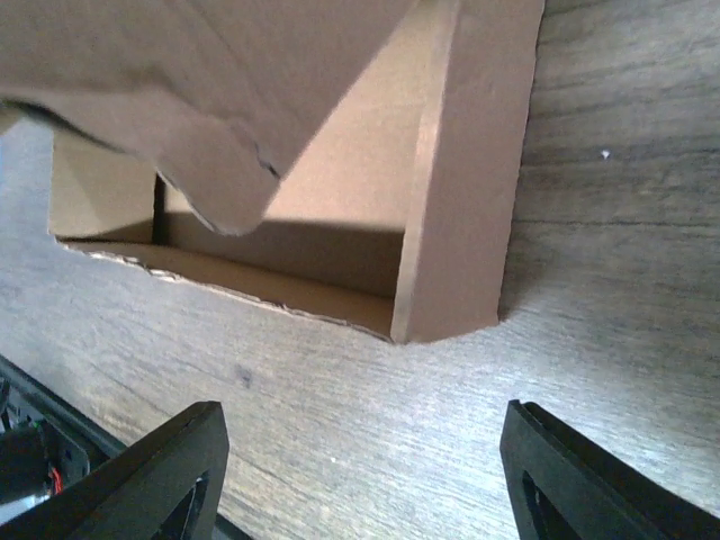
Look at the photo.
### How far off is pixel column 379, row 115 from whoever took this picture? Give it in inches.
7.4in

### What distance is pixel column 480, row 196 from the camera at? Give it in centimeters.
12.9cm

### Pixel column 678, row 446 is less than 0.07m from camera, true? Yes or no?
no

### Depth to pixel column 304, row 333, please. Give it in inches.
8.5in

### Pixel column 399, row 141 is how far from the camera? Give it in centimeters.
18.2cm

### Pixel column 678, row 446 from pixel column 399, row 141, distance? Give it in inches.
5.5in

